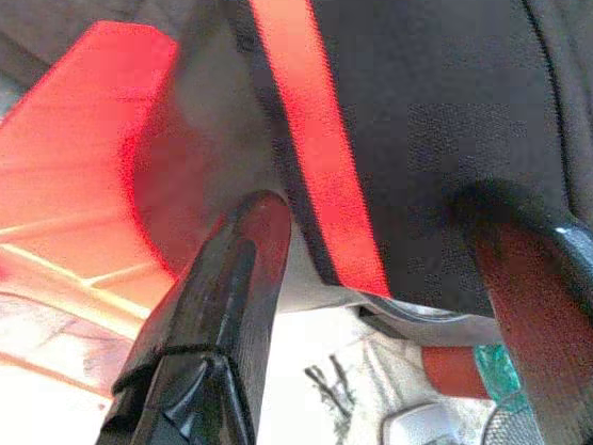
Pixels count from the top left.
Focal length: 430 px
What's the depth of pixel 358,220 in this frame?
115 mm.
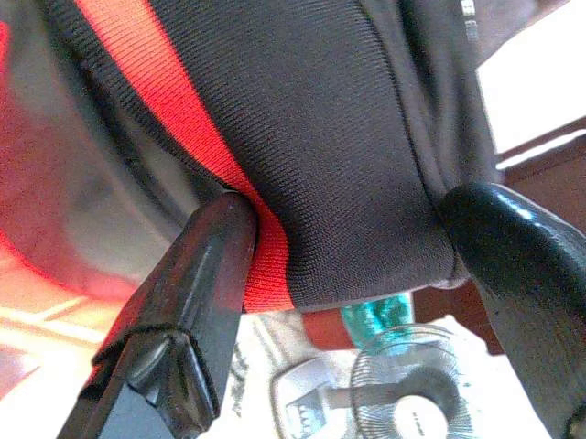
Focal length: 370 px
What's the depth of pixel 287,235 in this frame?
95 mm.
